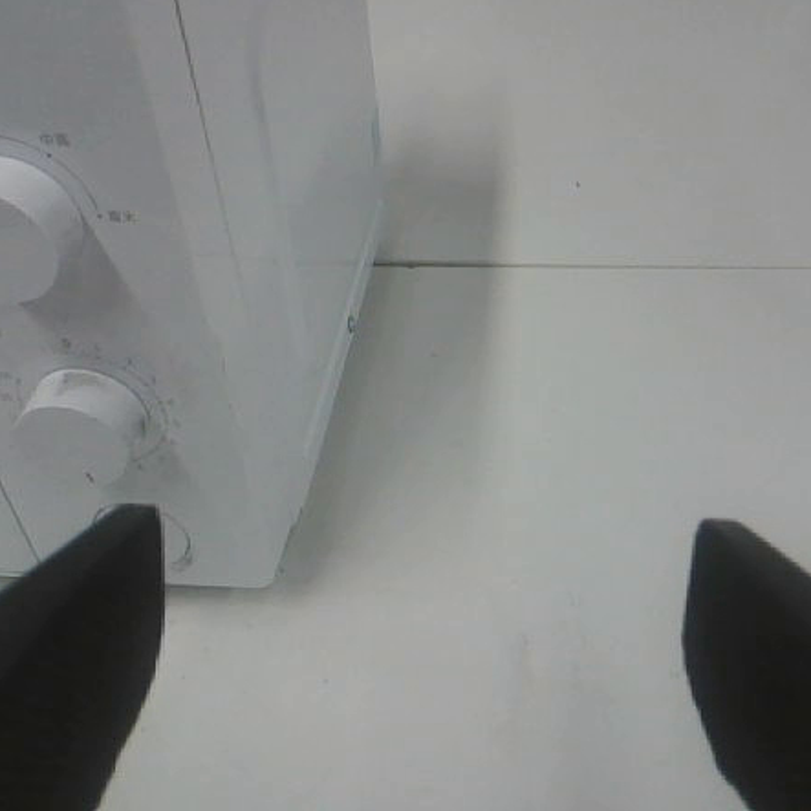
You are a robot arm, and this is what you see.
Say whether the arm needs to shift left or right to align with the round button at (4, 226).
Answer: Confirmed: left.
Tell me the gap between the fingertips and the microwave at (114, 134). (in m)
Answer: The gap is 0.18 metres.
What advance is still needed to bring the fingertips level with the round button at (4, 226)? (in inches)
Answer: About 6 inches.
